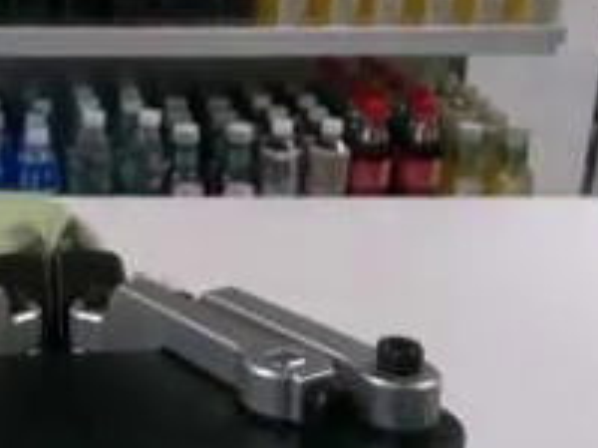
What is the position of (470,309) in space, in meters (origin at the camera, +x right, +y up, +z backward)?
(0.077, -0.039, -0.501)

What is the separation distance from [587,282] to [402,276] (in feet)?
0.306

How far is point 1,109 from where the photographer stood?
4.670 feet

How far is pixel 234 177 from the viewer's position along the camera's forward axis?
1428 mm

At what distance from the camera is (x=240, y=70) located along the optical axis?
1615 mm

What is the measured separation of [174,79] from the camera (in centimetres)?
158.2

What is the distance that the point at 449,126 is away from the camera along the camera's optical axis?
1.496m

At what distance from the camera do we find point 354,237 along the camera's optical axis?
1.835 feet

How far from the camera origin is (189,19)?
1.352 meters

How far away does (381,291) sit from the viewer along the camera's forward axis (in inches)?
19.91

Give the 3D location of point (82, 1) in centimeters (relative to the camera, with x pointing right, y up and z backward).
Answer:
(-30.0, 30.9, -132.0)

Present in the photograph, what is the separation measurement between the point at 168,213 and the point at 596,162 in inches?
39.50

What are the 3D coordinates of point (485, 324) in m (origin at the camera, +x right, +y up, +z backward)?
(0.081, -0.044, -0.487)

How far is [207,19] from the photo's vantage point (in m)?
1.360
